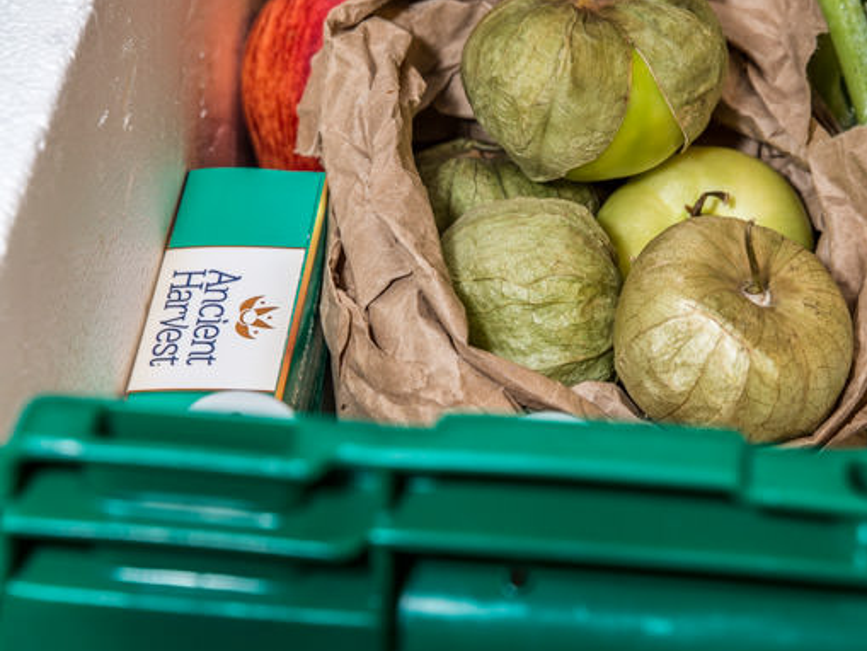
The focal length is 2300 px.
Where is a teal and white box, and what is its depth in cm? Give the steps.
Location: (239, 292)
Opposite edges: (206, 399), (273, 171)
Apparent size = √((273 − 206)² + (399 − 171)²) = 238 px
Actual size ≈ 6.4 cm
Depth = focal length × actual size / apparent size = 2300 × 6.4 / 238 = 61.8 cm
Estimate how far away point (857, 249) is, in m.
0.613
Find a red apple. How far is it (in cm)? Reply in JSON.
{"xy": [292, 55], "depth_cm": 69.1}
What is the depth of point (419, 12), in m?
0.654
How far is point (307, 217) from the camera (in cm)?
64.0
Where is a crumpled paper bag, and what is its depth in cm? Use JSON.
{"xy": [758, 111], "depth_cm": 65.3}
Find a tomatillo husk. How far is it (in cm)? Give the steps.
Location: (595, 60)
Opposite edges: (479, 118), (707, 2)
Apparent size = √((707 − 479)² + (118 − 2)²) = 256 px
Actual size ≈ 6.7 cm
Depth = focal length × actual size / apparent size = 2300 × 6.7 / 256 = 60.2 cm
